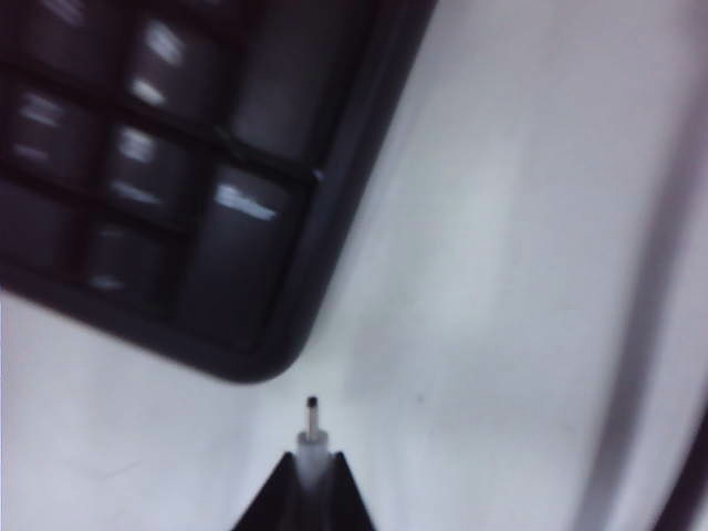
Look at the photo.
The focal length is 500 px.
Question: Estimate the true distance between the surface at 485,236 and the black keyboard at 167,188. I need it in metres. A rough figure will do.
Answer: 0.07m

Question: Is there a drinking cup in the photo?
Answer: No

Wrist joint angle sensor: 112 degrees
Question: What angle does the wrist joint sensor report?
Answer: 112 degrees

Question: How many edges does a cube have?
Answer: 12

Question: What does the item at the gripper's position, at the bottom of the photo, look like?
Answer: A thin, pointed tip with a dark end

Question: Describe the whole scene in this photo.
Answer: The corner of a dark keyboard with pale lettering fills the upper left of a blurry close-up, resting on a whitish surface. A thin, pointed tip with a dark end rises from the bottom of the view. A greyish band and a dark edge run along the right side.

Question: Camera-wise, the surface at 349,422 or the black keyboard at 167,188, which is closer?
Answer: the black keyboard at 167,188

